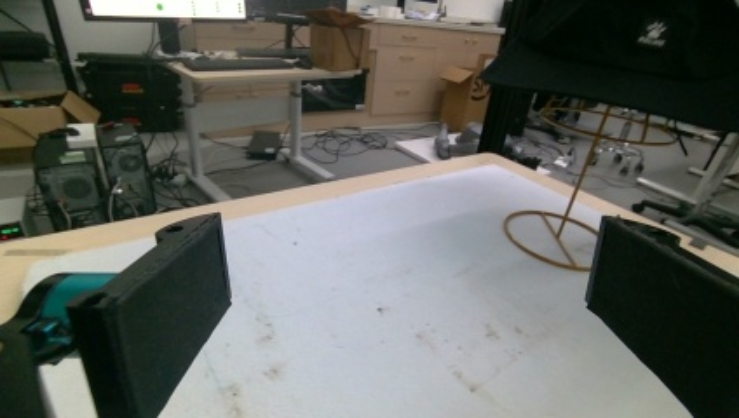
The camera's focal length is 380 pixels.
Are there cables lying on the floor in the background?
Yes, there are.
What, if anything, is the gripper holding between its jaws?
Nothing; the jaws are empty.
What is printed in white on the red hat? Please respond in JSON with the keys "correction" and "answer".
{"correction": "The hat is black, not red.", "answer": "A white paw-like logo with lettering beneath it"}
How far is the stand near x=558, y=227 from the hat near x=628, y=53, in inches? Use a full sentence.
The straight-line distance between the stand near x=558, y=227 and the hat near x=628, y=53 is 11.3 in.
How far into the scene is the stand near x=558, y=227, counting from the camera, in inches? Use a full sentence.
The distance from the camera to the stand near x=558, y=227 is 24.1 in.
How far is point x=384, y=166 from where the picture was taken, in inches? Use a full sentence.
The depth of point x=384, y=166 is 99.0 in.
